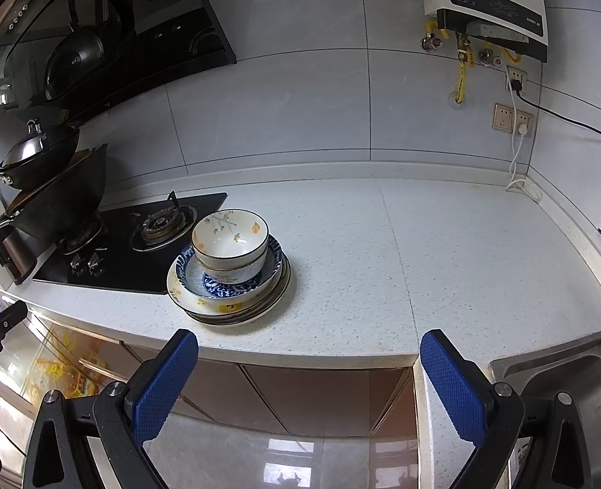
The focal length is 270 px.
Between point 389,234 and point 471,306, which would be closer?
point 471,306

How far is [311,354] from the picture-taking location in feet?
1.145

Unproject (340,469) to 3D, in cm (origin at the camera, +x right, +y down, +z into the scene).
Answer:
(15.1, 87.0, 74.6)

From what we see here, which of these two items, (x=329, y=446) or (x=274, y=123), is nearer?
(x=274, y=123)

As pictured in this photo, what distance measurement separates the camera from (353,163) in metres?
0.752

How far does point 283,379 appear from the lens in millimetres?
440

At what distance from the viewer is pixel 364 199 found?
0.670 m

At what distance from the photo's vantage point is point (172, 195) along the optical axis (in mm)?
716

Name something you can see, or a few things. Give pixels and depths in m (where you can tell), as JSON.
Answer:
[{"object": "small flowered bowl", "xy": [230, 236], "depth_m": 0.447}, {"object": "blue patterned bowl", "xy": [270, 274]}, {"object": "counter", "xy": [390, 246], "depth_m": 0.514}]

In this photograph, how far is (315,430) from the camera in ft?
2.496

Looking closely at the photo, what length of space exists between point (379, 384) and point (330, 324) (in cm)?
16.4

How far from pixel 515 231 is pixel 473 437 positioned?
0.674 meters

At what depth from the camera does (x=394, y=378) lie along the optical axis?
38.7 cm

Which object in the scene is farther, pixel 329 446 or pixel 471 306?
pixel 329 446

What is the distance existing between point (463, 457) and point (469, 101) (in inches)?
32.82

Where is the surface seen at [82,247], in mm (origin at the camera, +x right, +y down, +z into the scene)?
(-730, -1, 665)

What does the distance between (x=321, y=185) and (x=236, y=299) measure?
1.606ft

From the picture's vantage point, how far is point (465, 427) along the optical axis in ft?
0.190
